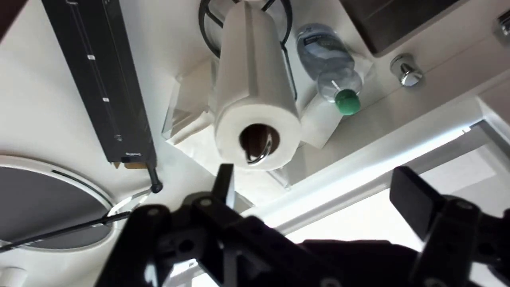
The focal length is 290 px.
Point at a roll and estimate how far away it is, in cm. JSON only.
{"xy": [257, 118], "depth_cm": 27.1}
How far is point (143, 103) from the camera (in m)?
0.637
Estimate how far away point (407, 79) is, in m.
0.581
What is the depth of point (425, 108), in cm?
58.3
